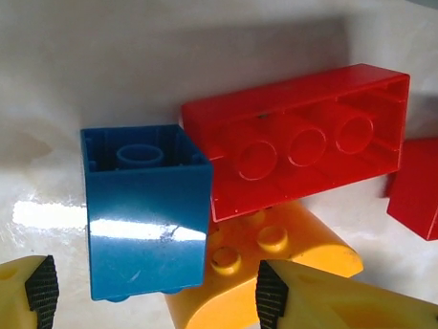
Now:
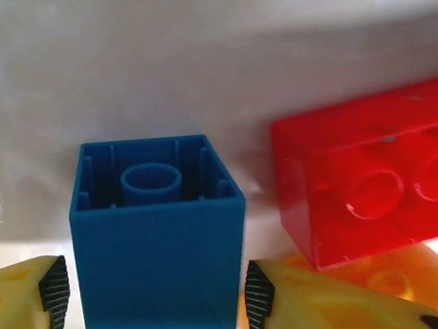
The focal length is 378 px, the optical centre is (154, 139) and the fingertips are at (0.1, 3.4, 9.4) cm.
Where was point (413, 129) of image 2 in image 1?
[279, 108]
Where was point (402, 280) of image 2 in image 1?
[282, 231]
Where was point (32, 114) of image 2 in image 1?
out of view
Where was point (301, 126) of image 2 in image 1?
[203, 106]
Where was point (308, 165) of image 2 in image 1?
[204, 134]
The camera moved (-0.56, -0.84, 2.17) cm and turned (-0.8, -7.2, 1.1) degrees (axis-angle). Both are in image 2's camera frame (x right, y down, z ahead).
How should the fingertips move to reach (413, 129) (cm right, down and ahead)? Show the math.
Match in image 1: (279, 108)
Lens distortion: small
Without the rotation = (279, 108) rotated by (0.8, 7.2, -1.1) degrees = (334, 98)
Parallax in x = 334 - 413 = -79 px
Pixels from centre = 334 - 154 = 180 px
Depth = (focal length * move right - pixels from centre * move ahead) / parallax = (378 * (-0.56) - 180 * 2.17) / (-79) = (-211.68 - 390.6) / (-79) = -602.28 / (-79) = 7.6 cm
Right of the camera = (x - centre x) * depth / focal length = (413 - 154) * 7.6 / 378 = 5.2 cm
Down from the camera = (y - centre y) * depth / focal length = (129 - 139) * 7.6 / 378 = -0.2 cm
From the fingertips = (right, down, depth) - fingertips = (5.2, -0.2, 7.6) - (0.1, 3.4, 9.4) = (5.1, -3.6, -1.8) cm
Between the fingers? no
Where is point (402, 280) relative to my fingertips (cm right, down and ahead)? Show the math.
Match in image 1: (282, 231)
Lens distortion: small
Without the rotation = (282, 231) rotated by (0.8, 7.2, -1.1) degrees = (339, 227)
Parallax in x = 339 - 402 = -63 px
Pixels from centre = 339 - 154 = 185 px
Depth = (focal length * move right - pixels from centre * move ahead) / parallax = (378 * (-0.56) - 185 * 2.17) / (-63) = (-211.68 - 401.45) / (-63) = -613.13 / (-63) = 9.7 cm
Right of the camera = (x - centre x) * depth / focal length = (402 - 154) * 9.7 / 378 = 6.4 cm
Down from the camera = (y - centre y) * depth / focal length = (280 - 139) * 9.7 / 378 = 3.6 cm
From the fingertips = (right, down, depth) - fingertips = (6.4, 3.6, 9.7) - (0.1, 3.4, 9.4) = (6.3, 0.2, 0.3) cm
Between the fingers? no
